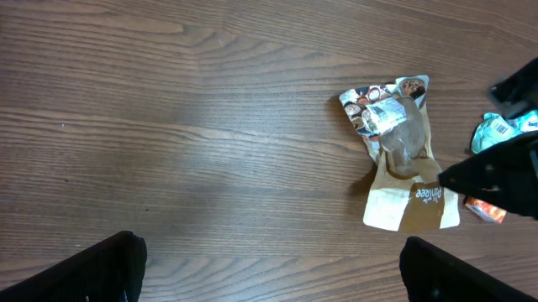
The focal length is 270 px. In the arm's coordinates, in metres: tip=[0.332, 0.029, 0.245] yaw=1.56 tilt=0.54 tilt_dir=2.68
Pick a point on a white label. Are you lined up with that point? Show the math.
White label: pixel (387, 110)
Going straight down, the gripper lands at: (217, 183)
Offset right in the picture ~ 0.234 m
Offset up in the picture ~ 0.102 m
Picture right, in the arm's axes = (cos(yaw), sin(yaw)) = (cos(1.56), sin(1.56)) = (0.011, 1.000)
Picture up, in the arm's axes = (-sin(yaw), cos(yaw)) = (-1.000, 0.011)
Move = offset right * picture right + offset up * picture up = 0.234 * (0.011, 1.000) + 0.102 * (-1.000, 0.011) = (-0.099, 0.235) m
Goal = tip + move = (0.332, 0.029) + (-0.099, 0.235) = (0.233, 0.264) m
Length of the move = sqrt((-0.099)**2 + 0.235**2) = 0.255 m
Lined up (within 0.02 m)? 0.255 >= 0.02, so no
